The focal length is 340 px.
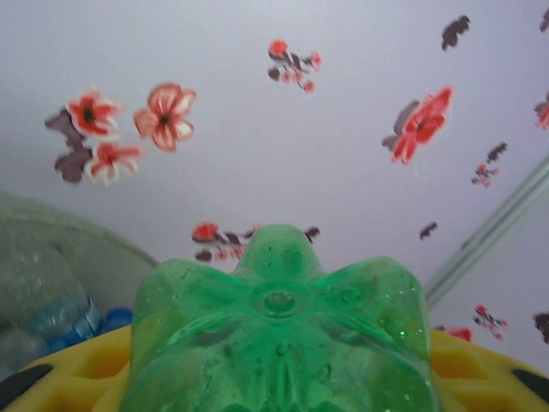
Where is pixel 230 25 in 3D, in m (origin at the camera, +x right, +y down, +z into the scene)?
(-0.041, -0.167, 0.310)

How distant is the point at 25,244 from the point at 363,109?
40.0 cm

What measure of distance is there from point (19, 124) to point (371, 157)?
40.4 centimetres

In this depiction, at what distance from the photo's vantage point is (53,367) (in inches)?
2.73

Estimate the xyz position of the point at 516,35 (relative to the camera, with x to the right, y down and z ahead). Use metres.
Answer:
(0.323, -0.227, 0.445)

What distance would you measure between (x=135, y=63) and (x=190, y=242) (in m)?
0.222

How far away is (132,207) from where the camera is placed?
0.376 metres

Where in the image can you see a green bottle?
[279,326]

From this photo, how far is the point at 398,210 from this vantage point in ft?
1.867

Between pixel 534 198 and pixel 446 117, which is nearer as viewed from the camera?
pixel 446 117

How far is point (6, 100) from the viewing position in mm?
276

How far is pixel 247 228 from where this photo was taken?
1.515 feet

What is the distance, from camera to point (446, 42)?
1.346ft

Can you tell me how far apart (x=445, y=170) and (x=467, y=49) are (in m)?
0.193

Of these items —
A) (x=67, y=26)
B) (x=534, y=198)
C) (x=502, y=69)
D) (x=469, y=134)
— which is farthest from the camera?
(x=534, y=198)

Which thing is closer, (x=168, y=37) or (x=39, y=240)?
(x=168, y=37)

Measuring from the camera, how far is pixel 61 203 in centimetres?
34.2

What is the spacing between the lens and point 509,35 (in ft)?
1.448
